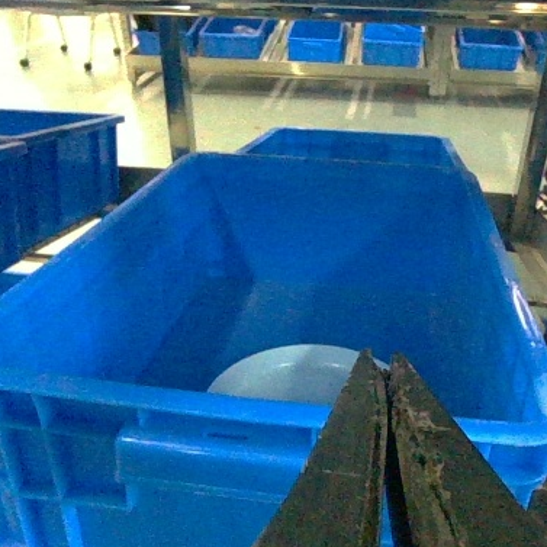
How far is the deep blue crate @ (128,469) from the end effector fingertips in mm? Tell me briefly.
Around 214 mm, I'd say.
